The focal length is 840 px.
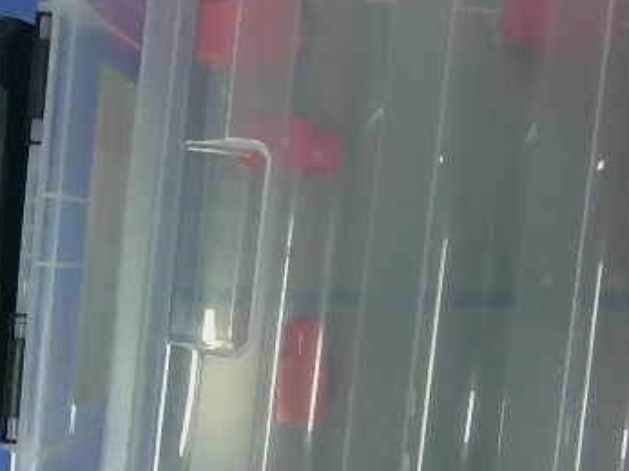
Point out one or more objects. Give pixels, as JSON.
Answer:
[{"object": "lid", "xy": [564, 303]}]

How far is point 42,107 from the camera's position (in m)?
0.338

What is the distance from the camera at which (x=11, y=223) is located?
0.355m

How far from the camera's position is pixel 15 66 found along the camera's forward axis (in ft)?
1.155

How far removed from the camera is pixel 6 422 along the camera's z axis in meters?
0.336
